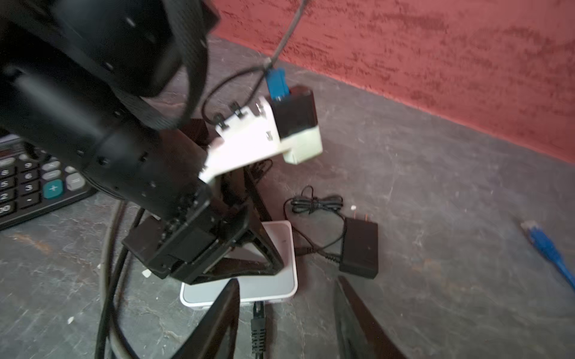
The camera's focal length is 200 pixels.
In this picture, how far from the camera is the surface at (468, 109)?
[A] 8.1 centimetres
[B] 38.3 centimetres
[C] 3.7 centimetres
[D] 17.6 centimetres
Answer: B
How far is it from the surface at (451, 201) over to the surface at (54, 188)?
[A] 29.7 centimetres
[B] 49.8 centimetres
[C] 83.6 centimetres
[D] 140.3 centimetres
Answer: B
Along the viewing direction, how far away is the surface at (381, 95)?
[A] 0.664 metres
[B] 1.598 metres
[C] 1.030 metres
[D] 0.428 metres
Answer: D
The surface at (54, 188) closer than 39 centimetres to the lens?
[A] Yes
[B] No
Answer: A
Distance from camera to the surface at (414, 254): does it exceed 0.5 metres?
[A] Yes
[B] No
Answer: B
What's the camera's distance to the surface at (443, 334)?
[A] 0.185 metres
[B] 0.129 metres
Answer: A
